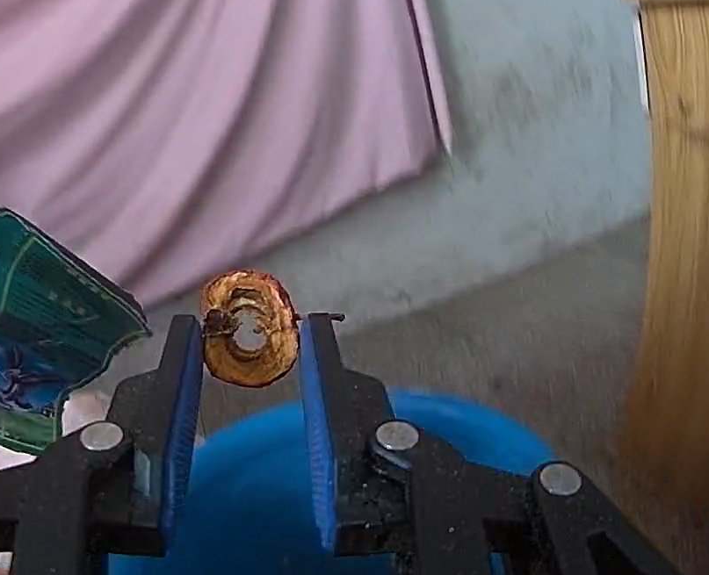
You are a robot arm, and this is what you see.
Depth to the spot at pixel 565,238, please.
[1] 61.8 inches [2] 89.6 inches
1
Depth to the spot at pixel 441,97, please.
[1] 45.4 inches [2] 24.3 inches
1
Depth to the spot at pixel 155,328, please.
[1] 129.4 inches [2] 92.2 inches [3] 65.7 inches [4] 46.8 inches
4
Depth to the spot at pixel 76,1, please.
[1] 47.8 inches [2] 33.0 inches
2
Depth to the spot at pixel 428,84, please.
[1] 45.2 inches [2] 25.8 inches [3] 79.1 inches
1
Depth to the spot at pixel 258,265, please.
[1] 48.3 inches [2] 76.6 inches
1
